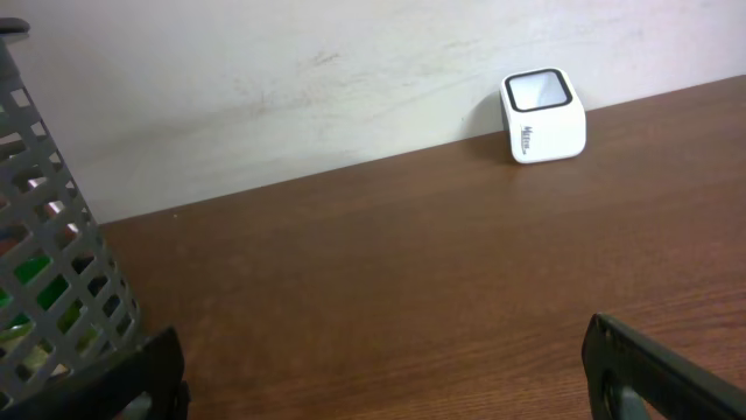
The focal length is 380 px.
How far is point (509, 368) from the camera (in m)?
0.262
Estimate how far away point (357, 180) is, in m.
0.577
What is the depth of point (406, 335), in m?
0.307
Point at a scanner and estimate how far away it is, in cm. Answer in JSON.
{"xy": [544, 117], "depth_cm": 46.8}
